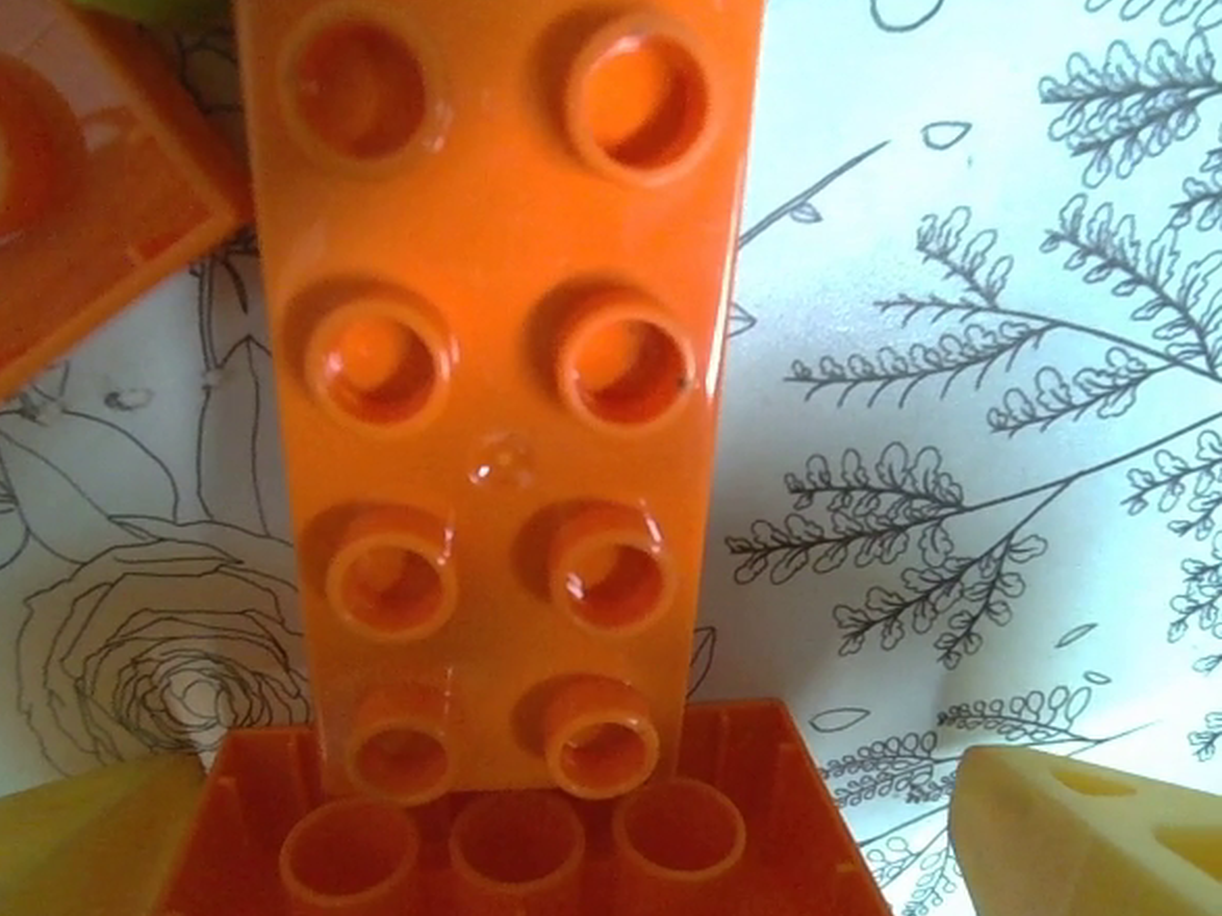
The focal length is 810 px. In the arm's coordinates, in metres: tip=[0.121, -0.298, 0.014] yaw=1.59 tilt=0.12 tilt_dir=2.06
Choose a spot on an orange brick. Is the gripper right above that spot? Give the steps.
Orange brick: at (515, 906)
Spot straight below the gripper: (578, 787)
Error right in the picture ≈ -0.008 m
Error up in the picture ≈ 0.006 m (measured parallel to the ground, though from here the point appears below the landing spot)
Picture right, in the arm's axes = (cos(yaw), sin(yaw)) = (cos(1.59), sin(1.59)) = (-0.019, 1.000)
Picture up, in the arm's axes = (-sin(yaw), cos(yaw)) = (-1.000, -0.019)
Move = error right × picture right + error up × picture up = -0.008 × (-0.019, 1.000) + 0.006 × (-1.000, -0.019) = (-0.006, -0.008) m
New position = tip + move = (0.121, -0.298) + (-0.006, -0.008) = (0.115, -0.306) m
Length of the move = √((-0.006)² + (-0.008)²) = 0.010 m
Lined up (within 0.02 m)? 0.010 < 0.02, so yes
